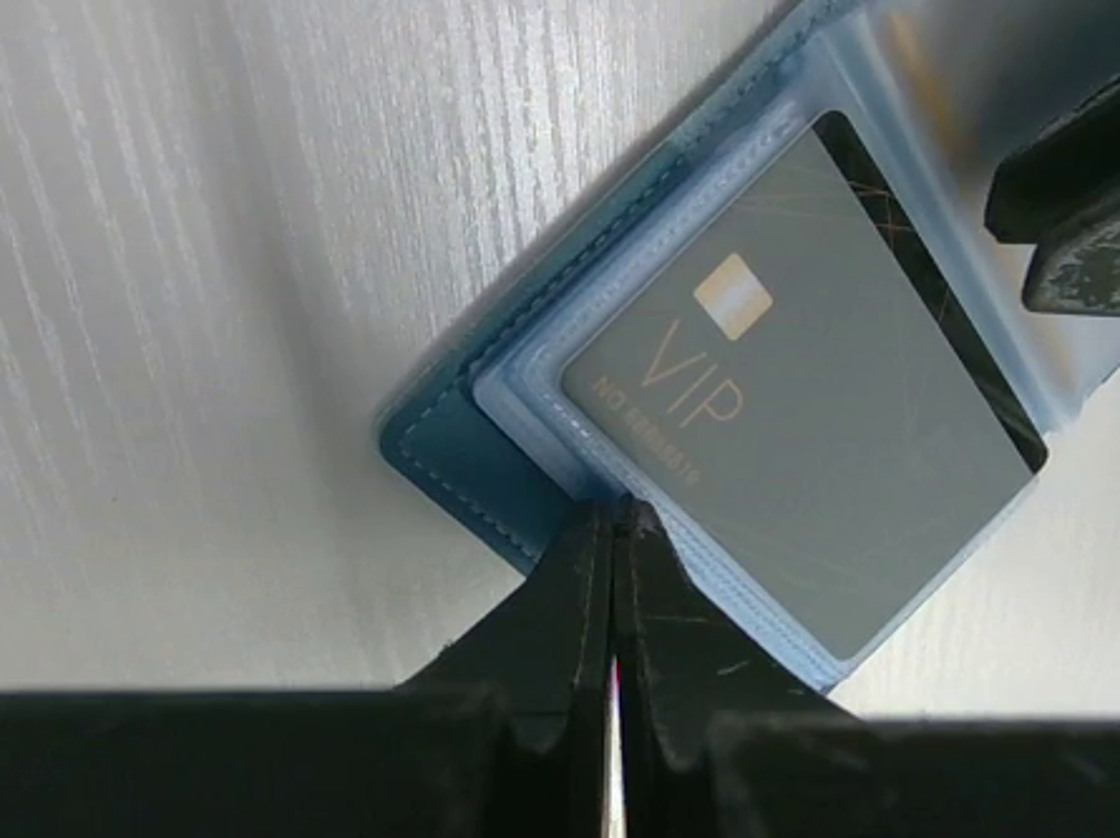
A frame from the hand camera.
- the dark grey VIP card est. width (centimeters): 5.3
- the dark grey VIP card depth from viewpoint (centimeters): 15.0
